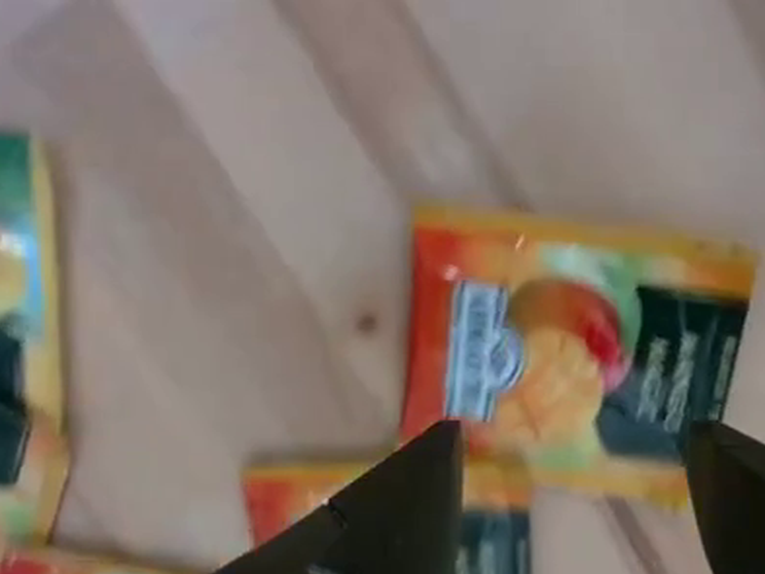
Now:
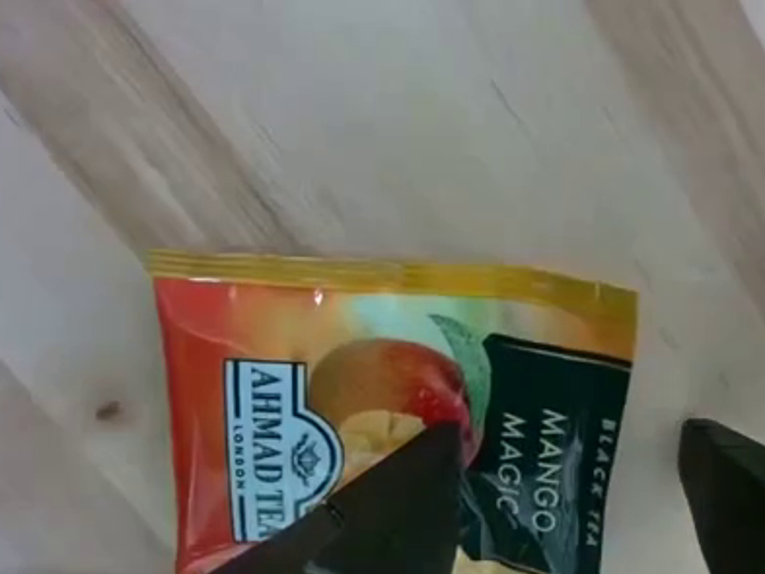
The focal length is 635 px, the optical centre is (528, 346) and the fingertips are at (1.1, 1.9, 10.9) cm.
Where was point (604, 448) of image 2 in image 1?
[726, 363]
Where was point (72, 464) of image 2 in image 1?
[332, 355]
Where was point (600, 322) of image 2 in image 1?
[728, 274]
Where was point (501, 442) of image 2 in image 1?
[649, 359]
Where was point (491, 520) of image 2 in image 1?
[635, 421]
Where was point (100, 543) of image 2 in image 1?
[343, 421]
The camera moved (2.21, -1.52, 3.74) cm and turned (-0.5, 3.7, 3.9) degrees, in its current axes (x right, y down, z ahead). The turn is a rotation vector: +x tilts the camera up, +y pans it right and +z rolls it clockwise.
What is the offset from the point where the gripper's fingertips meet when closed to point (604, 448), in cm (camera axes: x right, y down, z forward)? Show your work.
Same point in image 1: (726, 363)
Lens distortion: small
Without the rotation = (726, 363) rotated by (0.5, -3.7, -3.9) degrees = (682, 345)
Disparity in y = 345 - 448 = -103 px
Pixels from centre = 345 - 346 = -1 px
Depth = (focal length * move down - pixels from centre * move ahead) / disparity = (635 * (-1.52) - (-1) * 3.74) / (-103) = (-965.2 - (-3.74)) / (-103) = -961.46 / (-103) = 9.3 cm
Right of the camera = (x - centre x) * depth / focal length = (604 - 528) * 9.3 / 635 = 1.1 cm
Down from the camera = (y - centre y) * depth / focal length = (448 - 346) * 9.3 / 635 = 1.5 cm
From the fingertips = (right, down, depth) - fingertips = (1.1, 1.5, 9.3) - (1.1, 1.9, 10.9) = (0.0, -0.4, -1.6) cm
If I closed now, would that point be between the fingertips? yes
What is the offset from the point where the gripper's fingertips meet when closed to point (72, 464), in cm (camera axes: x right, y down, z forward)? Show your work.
Same point in image 1: (332, 355)
Lens distortion: small
Without the rotation = (332, 355) rotated by (0.5, -3.7, -3.9) degrees = (287, 365)
Disparity in x = 287 - 72 = 215 px
Pixels from centre = 287 - 528 = -241 px
Depth = (focal length * move right - pixels from centre * move ahead) / disparity = (635 * 2.21 - (-241) * 3.74) / 215 = (1403.35 - (-901.34)) / 215 = 2304.69 / 215 = 10.7 cm
Right of the camera = (x - centre x) * depth / focal length = (72 - 528) * 10.7 / 635 = -7.7 cm
Down from the camera = (y - centre y) * depth / focal length = (464 - 346) * 10.7 / 635 = 2.0 cm
From the fingertips = (right, down, depth) - fingertips = (-7.7, 2.0, 10.7) - (1.1, 1.9, 10.9) = (-8.8, 0.1, -0.2) cm
If I closed now, would that point be between the fingertips? no
